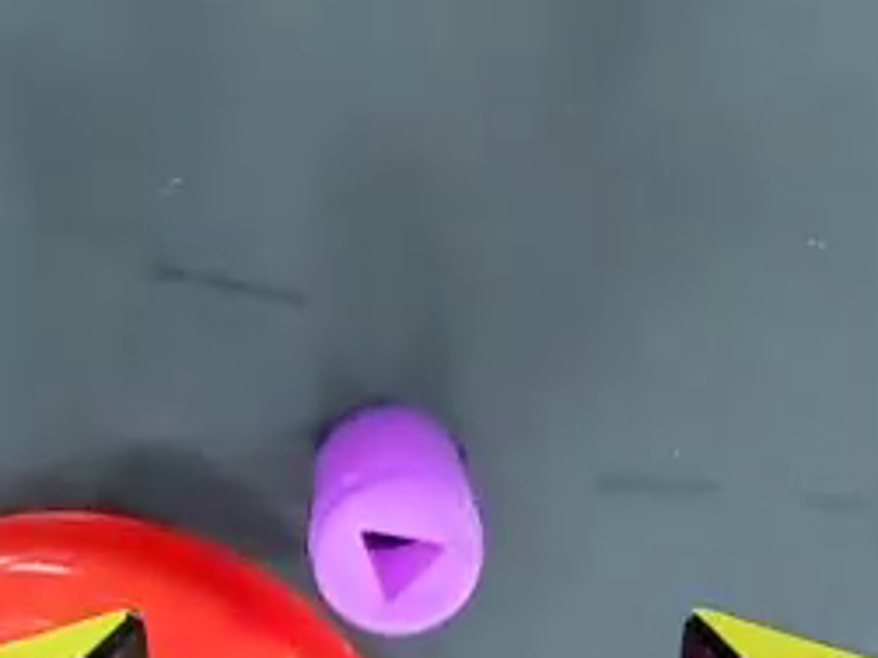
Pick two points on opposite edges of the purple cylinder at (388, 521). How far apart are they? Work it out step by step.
Physical size ≈ 3.0 cm
Endpoints: (309, 521), (480, 521)
Apparent size = 480 - 309 = 171 px
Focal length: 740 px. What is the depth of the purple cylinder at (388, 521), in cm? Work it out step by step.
Depth = focal length × physical size / apparent size = 740 × 3.0 / 171 = 13.0 cm
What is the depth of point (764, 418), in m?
0.18
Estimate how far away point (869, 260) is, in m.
0.18
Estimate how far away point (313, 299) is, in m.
0.17
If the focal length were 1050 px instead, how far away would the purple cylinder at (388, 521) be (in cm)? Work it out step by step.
Depth = focal length × physical size / apparent size = 1050 × 3.0 / 171 = 18.4 cm
